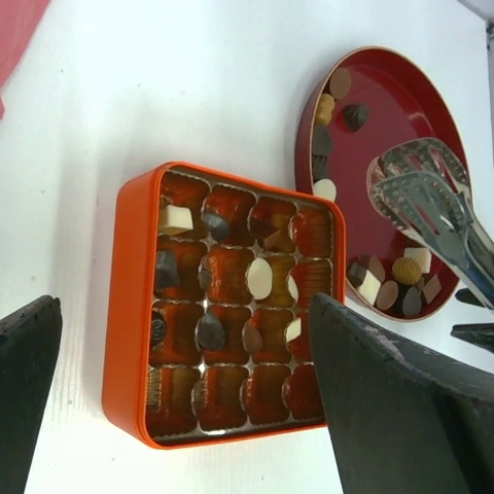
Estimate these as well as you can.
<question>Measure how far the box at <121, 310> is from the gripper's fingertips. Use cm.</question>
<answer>About 15.7cm.</answer>
